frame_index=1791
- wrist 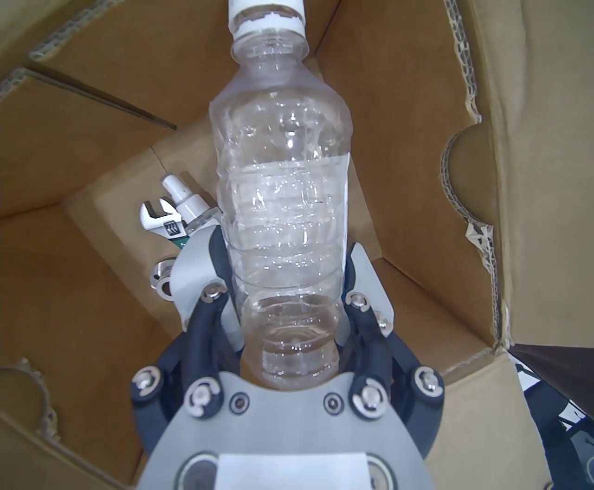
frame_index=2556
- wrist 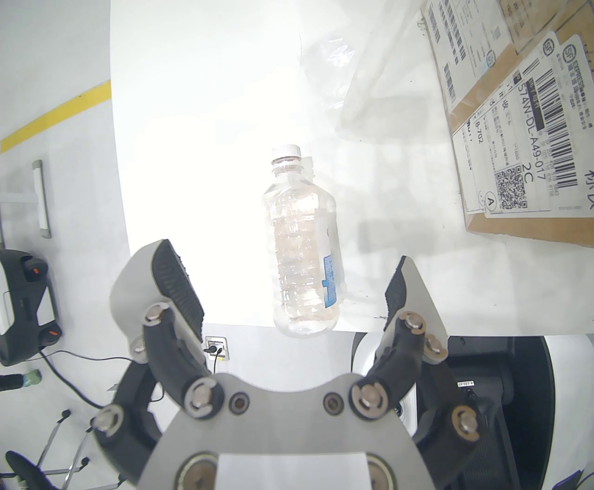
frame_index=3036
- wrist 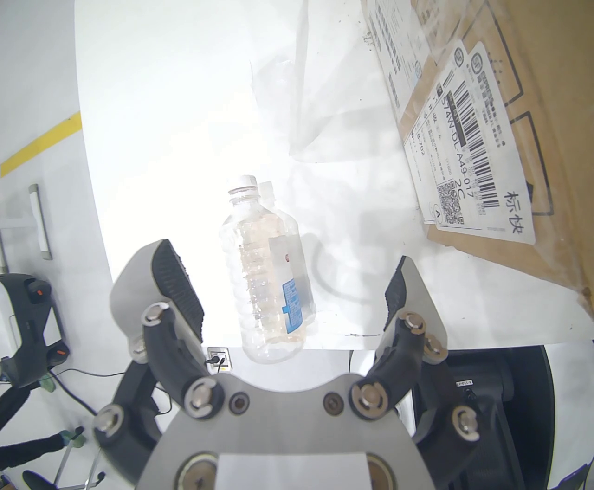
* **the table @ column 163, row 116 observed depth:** 11.2 inches
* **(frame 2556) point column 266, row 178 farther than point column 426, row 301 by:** 6.3 inches
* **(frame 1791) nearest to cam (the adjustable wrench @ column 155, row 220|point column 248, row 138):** point column 248, row 138
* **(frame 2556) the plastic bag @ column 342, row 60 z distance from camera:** 8.9 inches
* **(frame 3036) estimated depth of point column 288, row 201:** 10.0 inches
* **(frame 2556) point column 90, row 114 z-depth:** 44.7 inches
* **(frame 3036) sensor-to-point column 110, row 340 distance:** 49.3 inches
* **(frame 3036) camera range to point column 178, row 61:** 10.6 inches
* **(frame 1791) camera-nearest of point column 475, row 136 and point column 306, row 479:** point column 306, row 479
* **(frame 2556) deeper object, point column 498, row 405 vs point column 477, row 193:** point column 498, row 405
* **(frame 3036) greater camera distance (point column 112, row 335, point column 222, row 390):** point column 112, row 335
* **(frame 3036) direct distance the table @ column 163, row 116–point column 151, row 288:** 11.6 inches
